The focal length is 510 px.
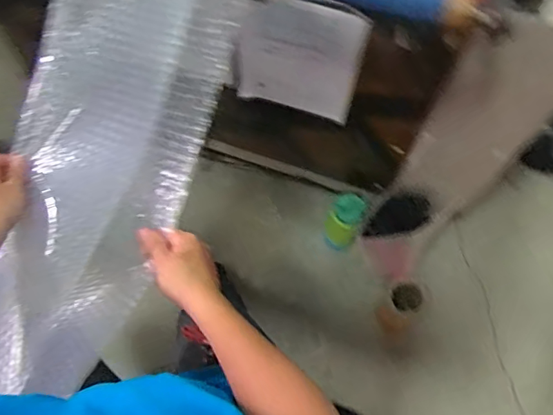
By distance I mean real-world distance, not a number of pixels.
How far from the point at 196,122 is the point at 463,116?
1.756 ft

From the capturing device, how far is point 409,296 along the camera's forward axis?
116.1 cm

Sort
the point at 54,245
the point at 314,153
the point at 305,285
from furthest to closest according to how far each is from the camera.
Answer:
1. the point at 305,285
2. the point at 314,153
3. the point at 54,245

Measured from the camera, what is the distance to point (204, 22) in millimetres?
584

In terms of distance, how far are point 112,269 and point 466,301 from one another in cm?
92.8

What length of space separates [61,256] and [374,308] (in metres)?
0.892

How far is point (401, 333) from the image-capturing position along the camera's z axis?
4.137 feet

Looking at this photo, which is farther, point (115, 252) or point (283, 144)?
point (283, 144)

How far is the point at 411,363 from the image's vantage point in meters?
1.241

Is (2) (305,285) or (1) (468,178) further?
(2) (305,285)

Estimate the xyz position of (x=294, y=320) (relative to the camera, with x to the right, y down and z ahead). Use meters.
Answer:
(0.046, 0.291, 1.305)

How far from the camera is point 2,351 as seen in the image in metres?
0.534

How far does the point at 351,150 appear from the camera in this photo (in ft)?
3.674

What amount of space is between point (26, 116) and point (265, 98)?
49.6cm

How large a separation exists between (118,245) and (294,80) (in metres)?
0.490

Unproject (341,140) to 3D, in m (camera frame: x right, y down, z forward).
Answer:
(0.142, -0.148, 1.116)

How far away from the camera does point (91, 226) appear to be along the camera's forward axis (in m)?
0.564

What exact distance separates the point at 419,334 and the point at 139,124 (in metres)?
0.921

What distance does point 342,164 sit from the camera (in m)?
1.160

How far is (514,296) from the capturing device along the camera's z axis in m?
1.313

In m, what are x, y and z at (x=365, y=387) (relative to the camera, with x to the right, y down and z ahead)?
(0.220, 0.443, 1.250)

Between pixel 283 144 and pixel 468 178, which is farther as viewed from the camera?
pixel 283 144

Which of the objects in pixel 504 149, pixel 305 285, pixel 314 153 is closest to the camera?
pixel 504 149
